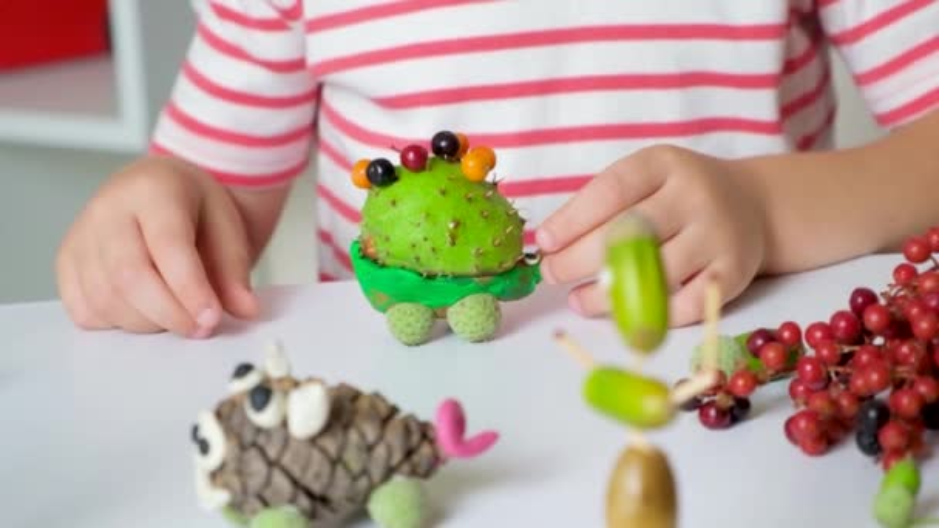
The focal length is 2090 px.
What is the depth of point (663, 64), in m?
1.020
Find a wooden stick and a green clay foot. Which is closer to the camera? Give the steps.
Wooden stick: at (711, 326), depth: about 51.5 cm
Green clay foot: at (474, 317), depth: about 75.1 cm
Depths: 51.5 < 75.1
Closer: wooden stick
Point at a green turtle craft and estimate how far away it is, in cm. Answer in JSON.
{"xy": [439, 241], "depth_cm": 76.3}
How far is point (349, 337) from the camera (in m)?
0.773
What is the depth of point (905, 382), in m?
0.666
